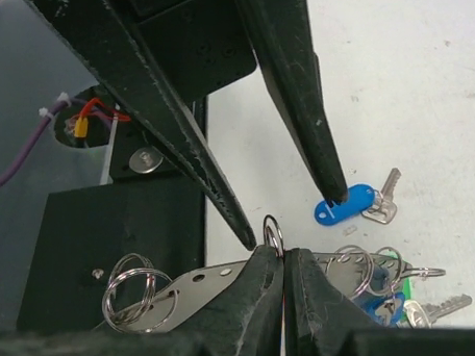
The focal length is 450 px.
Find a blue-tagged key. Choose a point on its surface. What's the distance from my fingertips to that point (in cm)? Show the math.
Where the fingertips would meet: pixel (283, 257), depth ~ 14.9 cm
Blue-tagged key: pixel (361, 197), depth ~ 34.8 cm
Ahead = object depth - fingertip depth = 34.8 - 14.9 = 19.9 cm
Right of the fingertips ~ 5.6 cm
Down from the fingertips ~ -2.2 cm
Straight-line distance = sqrt(ahead**2 + right**2 + down**2) = sqrt(19.9**2 + 5.6**2 + (-2.2)**2) = 20.8 cm
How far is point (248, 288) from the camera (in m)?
0.104
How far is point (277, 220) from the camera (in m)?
0.350
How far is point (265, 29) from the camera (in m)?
0.146
